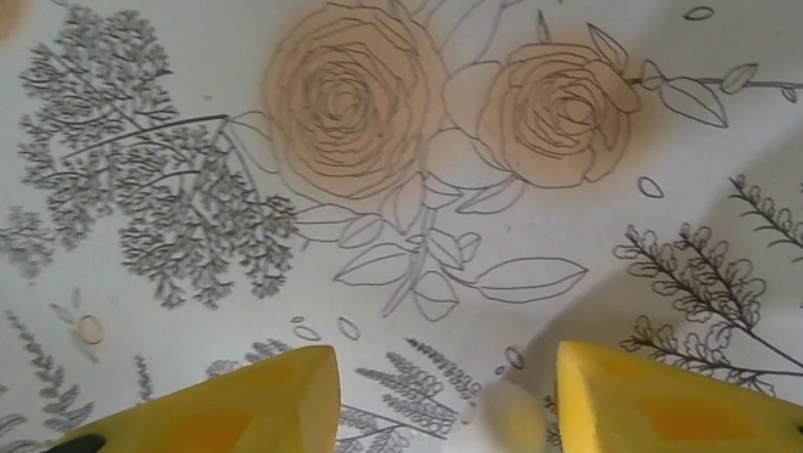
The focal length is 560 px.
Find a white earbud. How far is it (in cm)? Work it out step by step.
Pixel: (493, 440)
Edge pixels: (447, 441), (546, 441)
Size in the image = 546 − 447 = 99 px
True size ≈ 2.0 cm
Distance from the camera = focal length × true size / size in the image = 560 × 2.0 / 99 = 11.3 cm
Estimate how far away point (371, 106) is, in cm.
11.1
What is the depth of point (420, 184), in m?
0.109
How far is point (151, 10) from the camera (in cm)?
12.5
